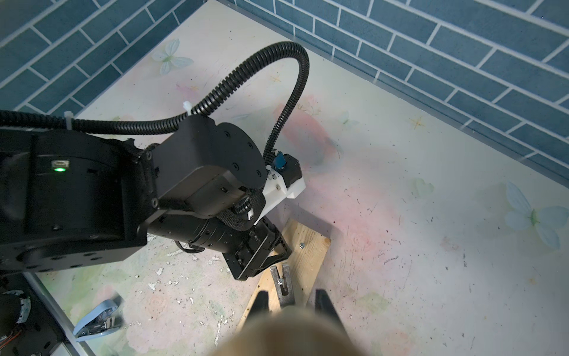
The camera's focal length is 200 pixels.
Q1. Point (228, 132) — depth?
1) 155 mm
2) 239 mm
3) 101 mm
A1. 1)

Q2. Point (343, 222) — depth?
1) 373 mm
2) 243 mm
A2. 1)

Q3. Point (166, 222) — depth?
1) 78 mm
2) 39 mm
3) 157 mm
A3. 3)

